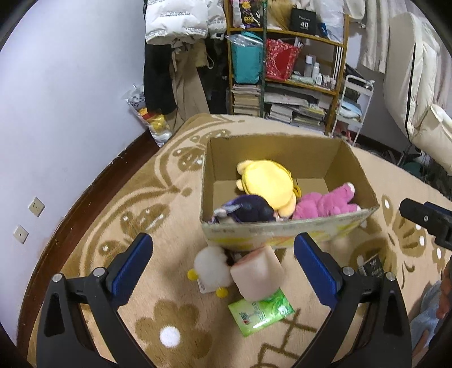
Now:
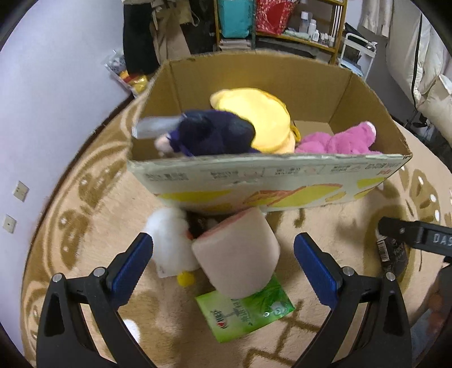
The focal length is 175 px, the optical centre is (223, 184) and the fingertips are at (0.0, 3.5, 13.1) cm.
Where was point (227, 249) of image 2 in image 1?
[252, 272]
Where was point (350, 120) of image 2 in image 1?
[340, 176]
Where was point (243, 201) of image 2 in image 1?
[261, 243]
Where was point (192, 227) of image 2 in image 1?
[228, 259]
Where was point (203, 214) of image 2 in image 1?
[234, 251]
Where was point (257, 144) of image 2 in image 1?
[271, 204]
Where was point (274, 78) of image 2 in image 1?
[283, 151]
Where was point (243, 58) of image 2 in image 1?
[262, 139]
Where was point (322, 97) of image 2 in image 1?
[319, 161]
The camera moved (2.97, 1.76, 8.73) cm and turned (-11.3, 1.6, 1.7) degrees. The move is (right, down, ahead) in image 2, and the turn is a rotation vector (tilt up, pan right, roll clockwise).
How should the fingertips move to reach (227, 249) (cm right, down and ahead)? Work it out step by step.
Same point in image 1: (252, 272)
Lens distortion: too large to triangulate
Estimated depth: about 10.7 cm
Right of the camera = (x - centre x) * depth / focal length = (227 - 223) * 10.7 / 175 = 0.2 cm
Down from the camera = (y - centre y) * depth / focal length = (249 - 184) * 10.7 / 175 = 4.0 cm
Offset = (right, down, depth) - fingertips = (0.2, 4.0, 10.7) - (0.0, 3.5, 13.1) = (0.2, 0.5, -2.4) cm
Between the fingers? yes
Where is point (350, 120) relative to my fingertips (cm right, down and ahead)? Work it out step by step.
Same point in image 1: (340, 176)
Lens distortion: too large to triangulate
Estimated depth: about 18.5 cm
Right of the camera: about 17.9 cm
Down from the camera: about -9.1 cm
Offset = (right, down, depth) - fingertips = (17.9, -9.1, 18.5) - (0.0, 3.5, 13.1) = (17.9, -12.6, 5.4) cm
Between the fingers? no
